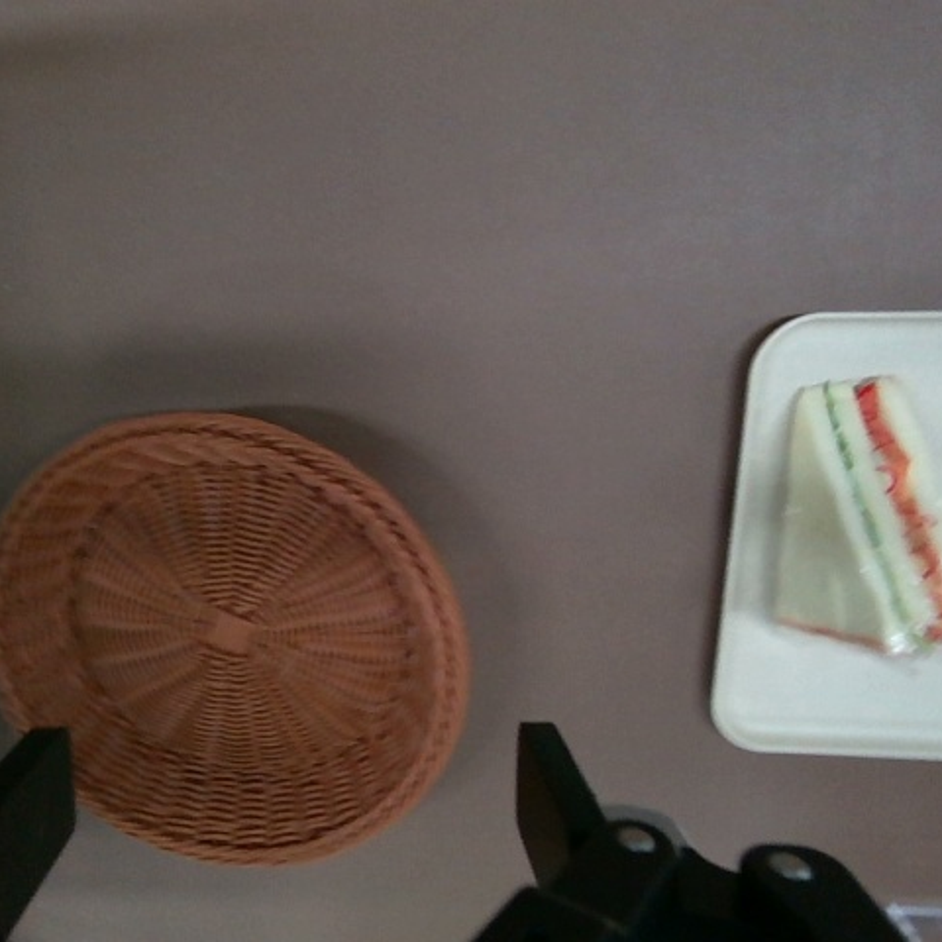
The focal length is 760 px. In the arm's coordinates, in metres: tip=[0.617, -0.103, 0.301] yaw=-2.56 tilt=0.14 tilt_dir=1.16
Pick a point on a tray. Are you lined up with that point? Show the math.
Tray: at (784, 666)
Where the gripper would land: (431, 448)
Gap right in the image ~ 0.216 m
Gap up in the image ~ -0.131 m
Image right, in the arm's axes = (cos(yaw), sin(yaw)) = (cos(-2.56), sin(-2.56)) = (-0.836, -0.549)
Image up, in the arm's axes = (-sin(yaw), cos(yaw)) = (0.549, -0.836)
Move = gap right * image right + gap up * image up = 0.216 * (-0.836, -0.549) + (-0.131) * (0.549, -0.836) = (-0.252, -0.009) m
Target = tip + move = (0.617, -0.103) + (-0.252, -0.009) = (0.365, -0.112) m
Distance to move = sqrt((-0.252)**2 + (-0.009)**2) = 0.252 m
Lined up (within 0.02 m)? 0.252 >= 0.02, so no
